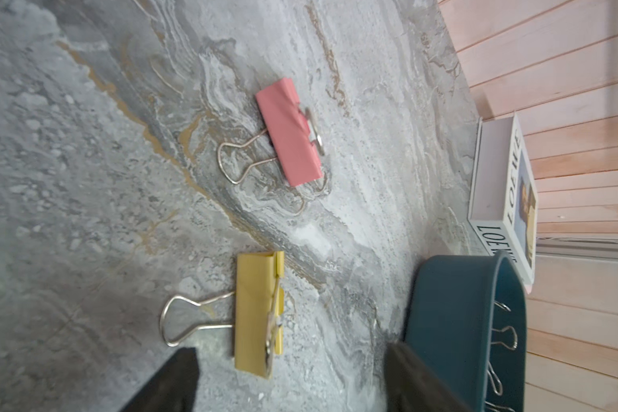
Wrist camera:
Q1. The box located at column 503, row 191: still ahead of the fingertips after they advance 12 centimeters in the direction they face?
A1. Yes

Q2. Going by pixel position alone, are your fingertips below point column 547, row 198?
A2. Yes

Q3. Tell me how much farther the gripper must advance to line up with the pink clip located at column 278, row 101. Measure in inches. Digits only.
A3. 3.0

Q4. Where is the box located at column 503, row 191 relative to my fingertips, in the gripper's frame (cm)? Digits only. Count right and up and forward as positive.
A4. (+28.2, -5.9, +26.1)

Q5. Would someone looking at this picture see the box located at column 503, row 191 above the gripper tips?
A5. Yes

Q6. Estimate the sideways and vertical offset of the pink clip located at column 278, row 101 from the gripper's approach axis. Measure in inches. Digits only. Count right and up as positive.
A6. (-0.3, +2.8)

